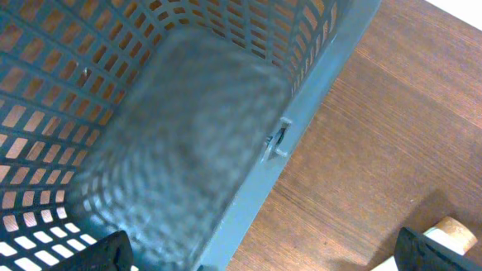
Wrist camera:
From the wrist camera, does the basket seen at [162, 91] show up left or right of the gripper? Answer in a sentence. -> Aligning the TCP with the basket seen at [162, 91] requires a shift to the left.
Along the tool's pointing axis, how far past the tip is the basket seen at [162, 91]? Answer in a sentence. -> The remaining forward travel before the fingers are even with the basket seen at [162, 91] is 35.1 cm.
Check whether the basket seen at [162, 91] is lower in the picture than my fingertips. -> No.
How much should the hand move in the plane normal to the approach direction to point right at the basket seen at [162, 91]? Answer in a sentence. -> The in-plane displacement from the gripper axis to the basket seen at [162, 91] amounts to 16.5 cm to the left and 3.2 cm down.
